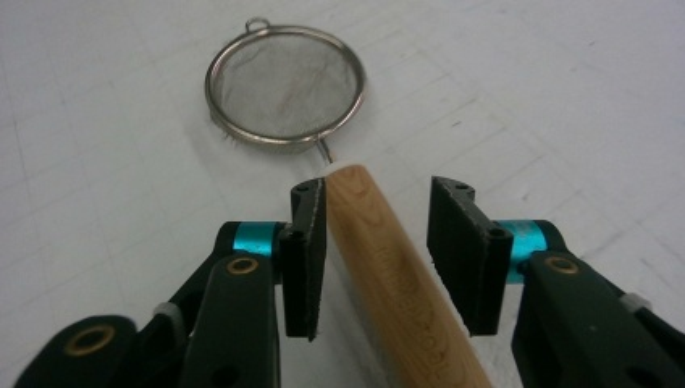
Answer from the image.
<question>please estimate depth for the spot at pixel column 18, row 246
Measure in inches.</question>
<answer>5.6 inches</answer>
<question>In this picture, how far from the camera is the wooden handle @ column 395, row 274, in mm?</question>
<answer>93 millimetres</answer>
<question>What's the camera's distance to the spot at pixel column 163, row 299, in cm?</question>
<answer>12.7 centimetres</answer>
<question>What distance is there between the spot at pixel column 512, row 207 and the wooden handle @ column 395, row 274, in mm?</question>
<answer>69 millimetres</answer>
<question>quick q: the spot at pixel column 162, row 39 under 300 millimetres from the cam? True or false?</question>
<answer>True</answer>
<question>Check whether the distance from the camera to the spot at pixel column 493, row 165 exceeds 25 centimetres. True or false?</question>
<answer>False</answer>
